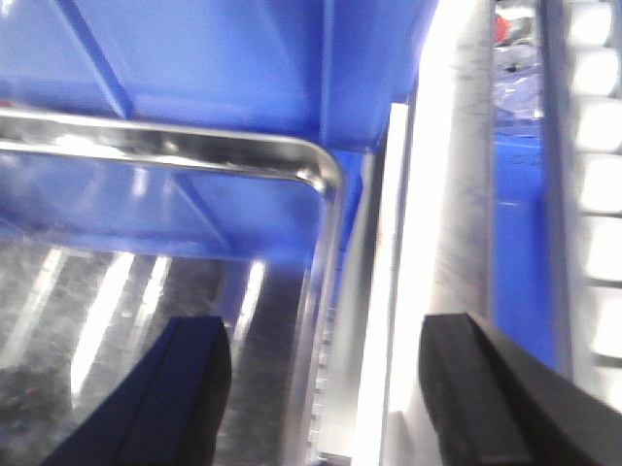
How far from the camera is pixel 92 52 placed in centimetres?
22.9

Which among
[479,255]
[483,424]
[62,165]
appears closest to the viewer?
[483,424]

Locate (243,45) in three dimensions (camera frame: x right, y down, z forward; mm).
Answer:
(-30, -79, 217)

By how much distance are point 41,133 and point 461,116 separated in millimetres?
220

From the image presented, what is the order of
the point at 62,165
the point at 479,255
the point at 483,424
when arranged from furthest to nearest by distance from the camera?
the point at 62,165 > the point at 479,255 > the point at 483,424

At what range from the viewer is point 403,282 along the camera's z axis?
0.725 ft

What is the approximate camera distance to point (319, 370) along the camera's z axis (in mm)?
209

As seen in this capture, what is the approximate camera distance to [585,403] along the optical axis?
0.08 metres

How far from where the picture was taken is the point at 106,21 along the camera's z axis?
8.65 inches

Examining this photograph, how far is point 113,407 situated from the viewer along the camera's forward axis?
0.09 meters

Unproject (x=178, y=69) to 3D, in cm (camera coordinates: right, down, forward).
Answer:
(-6.4, -7.3, 23.3)

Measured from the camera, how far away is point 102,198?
270 millimetres

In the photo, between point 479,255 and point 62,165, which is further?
point 62,165

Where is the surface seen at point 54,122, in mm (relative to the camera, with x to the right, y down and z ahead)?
(-134, -52, 254)

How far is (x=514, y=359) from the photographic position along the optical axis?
0.09 meters

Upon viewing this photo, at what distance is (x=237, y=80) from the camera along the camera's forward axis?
0.756ft

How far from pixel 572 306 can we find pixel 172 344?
0.19m

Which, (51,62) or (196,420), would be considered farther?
(51,62)

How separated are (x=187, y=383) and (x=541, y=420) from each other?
0.06 meters

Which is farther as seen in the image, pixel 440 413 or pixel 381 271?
pixel 381 271

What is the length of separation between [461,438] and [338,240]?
0.14 m

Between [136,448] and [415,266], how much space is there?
165mm

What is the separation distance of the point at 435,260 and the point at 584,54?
6.32 inches
